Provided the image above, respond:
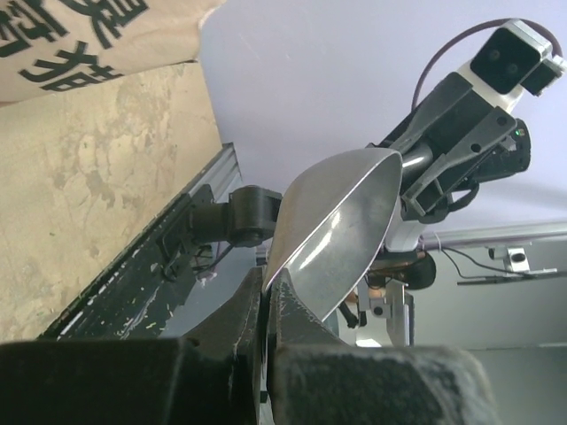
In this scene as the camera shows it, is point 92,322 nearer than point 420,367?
No

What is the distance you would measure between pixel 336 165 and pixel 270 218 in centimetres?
36.4

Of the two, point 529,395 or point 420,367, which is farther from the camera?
point 529,395

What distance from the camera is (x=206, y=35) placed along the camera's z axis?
68.9cm

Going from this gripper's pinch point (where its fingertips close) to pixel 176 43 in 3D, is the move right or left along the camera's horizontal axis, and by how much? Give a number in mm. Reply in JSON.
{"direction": "left", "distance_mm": 36}

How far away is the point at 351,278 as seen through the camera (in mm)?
201

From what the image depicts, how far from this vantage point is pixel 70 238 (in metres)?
0.33

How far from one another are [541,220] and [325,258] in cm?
81.5

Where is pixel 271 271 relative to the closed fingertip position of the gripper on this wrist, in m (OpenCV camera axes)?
(0.002, -0.005, -0.025)

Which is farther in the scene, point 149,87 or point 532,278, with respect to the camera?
point 532,278

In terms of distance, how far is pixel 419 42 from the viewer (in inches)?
25.68

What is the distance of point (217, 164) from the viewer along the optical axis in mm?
706

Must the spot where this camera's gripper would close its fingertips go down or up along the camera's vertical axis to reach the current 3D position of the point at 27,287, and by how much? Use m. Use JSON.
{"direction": "down", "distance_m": 0.035}

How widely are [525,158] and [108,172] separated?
17.55 inches

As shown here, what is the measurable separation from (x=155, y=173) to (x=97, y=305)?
206 millimetres

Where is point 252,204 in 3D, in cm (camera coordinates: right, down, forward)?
(-5.2, -1.7, 51.0)

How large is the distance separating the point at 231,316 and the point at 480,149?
0.834 ft

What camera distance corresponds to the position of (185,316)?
51.9cm

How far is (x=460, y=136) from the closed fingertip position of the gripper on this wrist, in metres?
0.21

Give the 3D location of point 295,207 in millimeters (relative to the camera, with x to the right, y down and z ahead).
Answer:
(3, -3, 146)

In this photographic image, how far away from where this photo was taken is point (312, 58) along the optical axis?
69.2 centimetres

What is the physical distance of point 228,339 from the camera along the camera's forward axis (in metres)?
0.07

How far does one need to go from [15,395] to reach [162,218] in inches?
19.24

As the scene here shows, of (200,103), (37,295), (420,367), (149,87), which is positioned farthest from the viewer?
(200,103)

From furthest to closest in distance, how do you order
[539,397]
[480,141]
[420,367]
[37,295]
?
[539,397], [37,295], [480,141], [420,367]

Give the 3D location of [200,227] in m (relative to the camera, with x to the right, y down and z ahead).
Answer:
(-0.137, 0.020, 0.540)

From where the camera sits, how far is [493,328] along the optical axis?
2963mm
